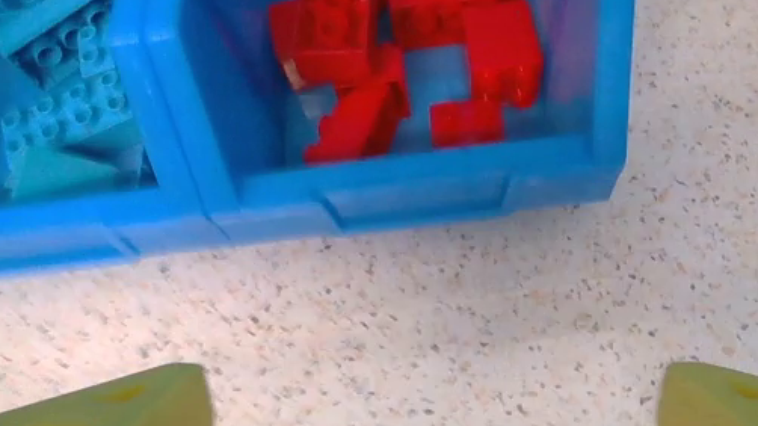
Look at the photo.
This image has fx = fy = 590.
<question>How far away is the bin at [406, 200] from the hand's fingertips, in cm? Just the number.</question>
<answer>14</answer>
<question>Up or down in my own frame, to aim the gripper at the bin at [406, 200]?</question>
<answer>down</answer>
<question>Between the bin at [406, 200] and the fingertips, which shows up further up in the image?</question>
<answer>the bin at [406, 200]</answer>
